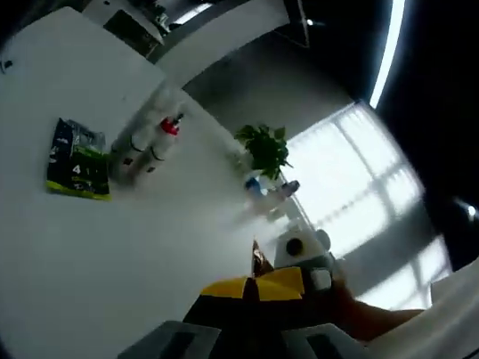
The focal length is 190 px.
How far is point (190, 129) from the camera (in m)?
0.788
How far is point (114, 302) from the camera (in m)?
0.157
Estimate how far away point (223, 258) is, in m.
0.454
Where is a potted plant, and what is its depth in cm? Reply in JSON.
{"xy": [264, 142], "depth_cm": 110.1}
